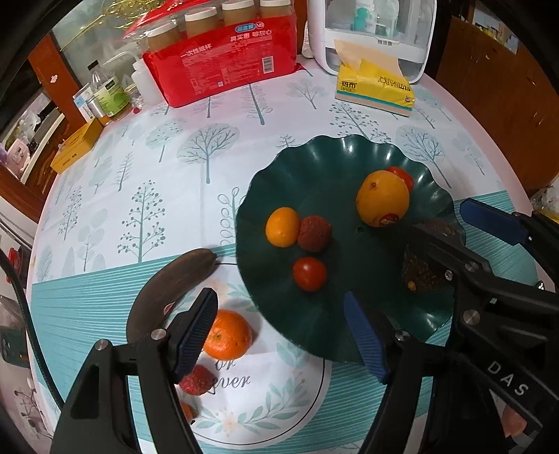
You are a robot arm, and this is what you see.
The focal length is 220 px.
Operator: Depth estimate for the surface at (224,199), please.
(1) 0.112 metres
(2) 0.242 metres
Robot: (2)
Operator: Kindly provide the distance between the surface at (400,85) and the surface at (109,277).
(1) 0.923 metres
(2) 0.523 metres
Robot: (2)
Operator: Say which is more distant from the camera: the surface at (260,191) or the surface at (300,359).
(1) the surface at (260,191)
(2) the surface at (300,359)
Robot: (1)
Operator: camera to the surface at (140,193) distance pls
(1) 0.143 metres
(2) 0.263 metres
Robot: (2)
